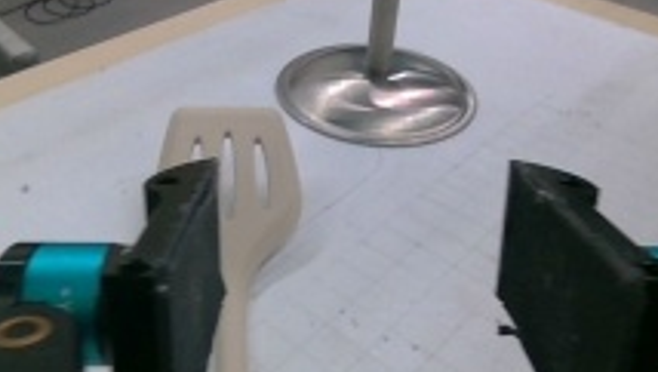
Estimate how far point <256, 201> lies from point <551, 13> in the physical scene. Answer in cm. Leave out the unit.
42.5
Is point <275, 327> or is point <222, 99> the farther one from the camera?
point <222, 99>
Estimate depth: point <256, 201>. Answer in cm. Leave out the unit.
35.5
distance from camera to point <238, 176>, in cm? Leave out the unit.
36.3
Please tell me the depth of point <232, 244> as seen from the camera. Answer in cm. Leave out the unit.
34.0
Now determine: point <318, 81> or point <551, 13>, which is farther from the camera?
point <551, 13>
